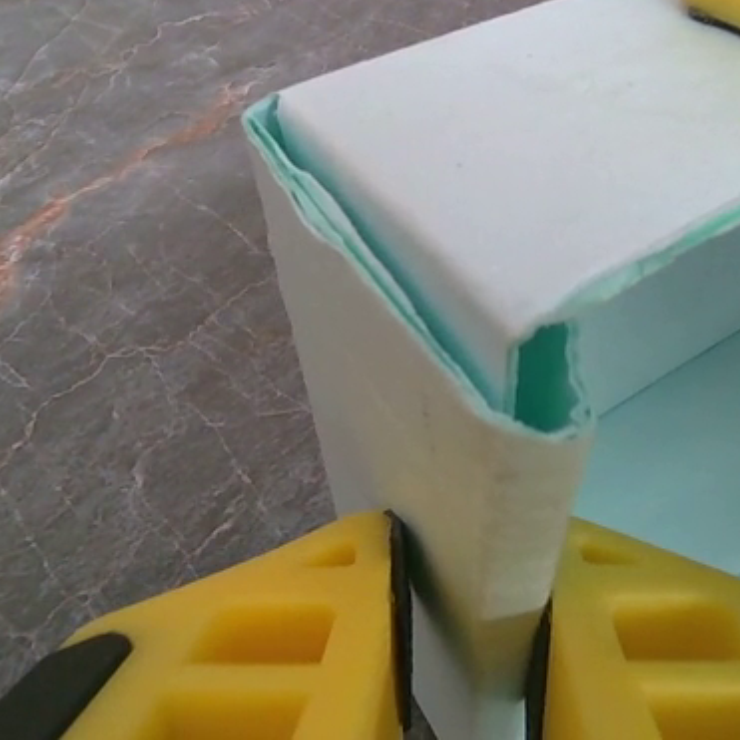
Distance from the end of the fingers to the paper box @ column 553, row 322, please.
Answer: about 52 mm
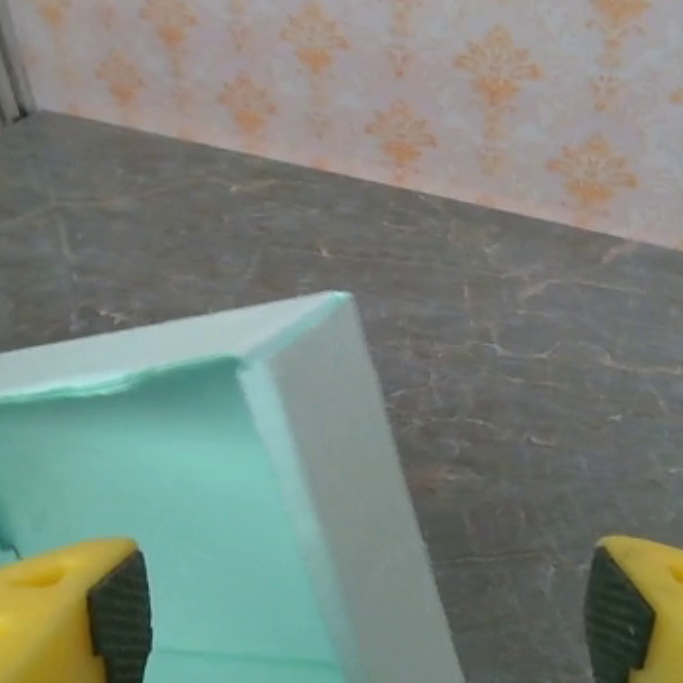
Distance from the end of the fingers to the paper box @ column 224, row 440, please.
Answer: about 98 mm
